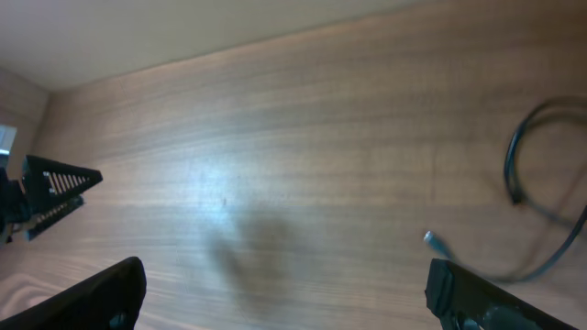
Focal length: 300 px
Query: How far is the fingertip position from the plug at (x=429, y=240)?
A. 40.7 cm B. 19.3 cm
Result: A
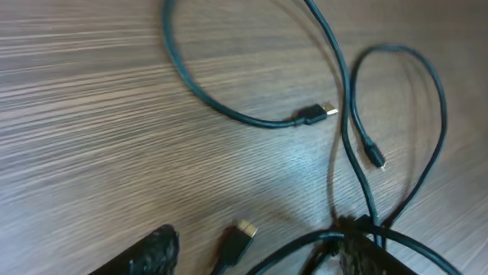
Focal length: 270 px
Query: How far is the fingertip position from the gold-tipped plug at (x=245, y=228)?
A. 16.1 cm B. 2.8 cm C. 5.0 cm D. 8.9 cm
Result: D
